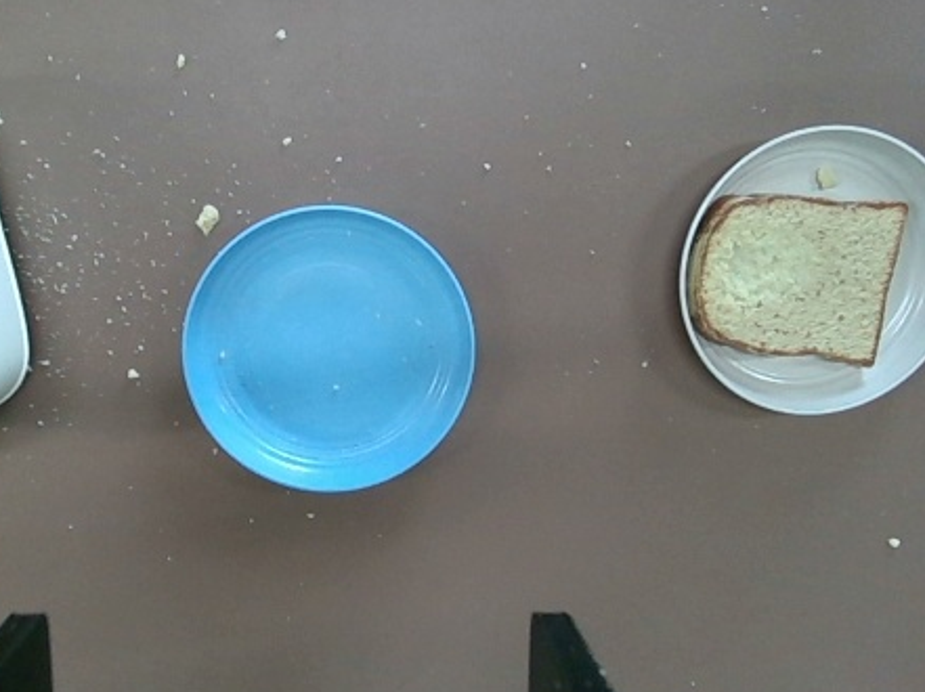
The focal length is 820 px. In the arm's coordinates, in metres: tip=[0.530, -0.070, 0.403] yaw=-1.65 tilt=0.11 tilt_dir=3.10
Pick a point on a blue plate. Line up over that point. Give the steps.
Blue plate: pixel (330, 319)
Where the gripper would land: (326, 298)
Error right in the image: about 0.002 m
Error up in the image: about -0.015 m
Image right, in the arm's axes = (cos(yaw), sin(yaw)) = (cos(-1.65), sin(-1.65)) = (-0.079, -0.997)
Image up, in the arm's axes = (-sin(yaw), cos(yaw)) = (0.997, -0.079)
Move = error right * image right + error up * image up = 0.002 * (-0.079, -0.997) + (-0.015) * (0.997, -0.079) = (-0.015, -0.001) m
New position = tip + move = (0.530, -0.070) + (-0.015, -0.001) = (0.515, -0.071) m
Length of the move = sqrt((-0.015)^2 + (-0.001)^2) = 0.015 m
Lined up before the move (within 0.02 m)? 0.015 < 0.02, so yes
